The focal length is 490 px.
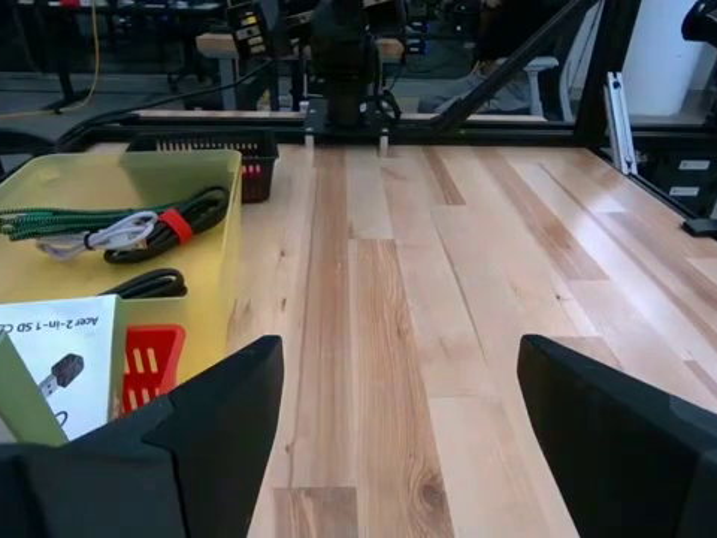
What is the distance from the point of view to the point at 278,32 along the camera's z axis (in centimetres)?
48.8

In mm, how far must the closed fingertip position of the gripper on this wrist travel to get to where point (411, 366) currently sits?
206

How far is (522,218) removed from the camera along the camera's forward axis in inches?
20.06

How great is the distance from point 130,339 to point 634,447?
23.2 centimetres

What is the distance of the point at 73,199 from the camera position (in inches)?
18.14

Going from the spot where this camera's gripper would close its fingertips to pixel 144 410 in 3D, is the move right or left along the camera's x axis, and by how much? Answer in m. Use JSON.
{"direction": "left", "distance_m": 0.042}

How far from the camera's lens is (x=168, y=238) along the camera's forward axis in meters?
0.416

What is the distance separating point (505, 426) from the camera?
269 mm

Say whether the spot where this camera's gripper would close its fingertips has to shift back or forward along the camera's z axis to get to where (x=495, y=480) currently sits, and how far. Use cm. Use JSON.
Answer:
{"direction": "forward", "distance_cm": 13.0}

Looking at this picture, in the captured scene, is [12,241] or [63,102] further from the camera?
[63,102]

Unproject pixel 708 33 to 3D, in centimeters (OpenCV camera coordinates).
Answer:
(52.5, -35.3, 71.7)

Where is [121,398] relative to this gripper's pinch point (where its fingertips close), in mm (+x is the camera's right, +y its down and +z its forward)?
(-120, 40, 113)

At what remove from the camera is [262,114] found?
0.797 m

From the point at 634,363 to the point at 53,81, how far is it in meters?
5.364

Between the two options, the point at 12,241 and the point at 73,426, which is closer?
the point at 73,426

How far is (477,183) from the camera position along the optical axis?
0.598m

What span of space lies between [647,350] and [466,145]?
1.534 feet

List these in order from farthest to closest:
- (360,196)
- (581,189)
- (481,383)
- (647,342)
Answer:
(581,189) → (360,196) → (647,342) → (481,383)

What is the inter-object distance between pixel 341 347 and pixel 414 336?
0.052 metres

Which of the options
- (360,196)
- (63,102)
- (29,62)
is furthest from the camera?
(29,62)

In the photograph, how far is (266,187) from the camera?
521 mm

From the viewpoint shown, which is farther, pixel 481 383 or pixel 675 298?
pixel 675 298

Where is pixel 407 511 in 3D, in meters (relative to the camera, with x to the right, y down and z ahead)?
(0.023, 0.114, 0.224)

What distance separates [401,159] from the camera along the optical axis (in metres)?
0.670

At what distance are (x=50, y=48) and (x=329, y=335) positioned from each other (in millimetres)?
5083

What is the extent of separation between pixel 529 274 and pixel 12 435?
0.374 m

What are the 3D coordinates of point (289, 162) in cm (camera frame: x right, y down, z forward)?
(-9.2, -14.2, 64.5)
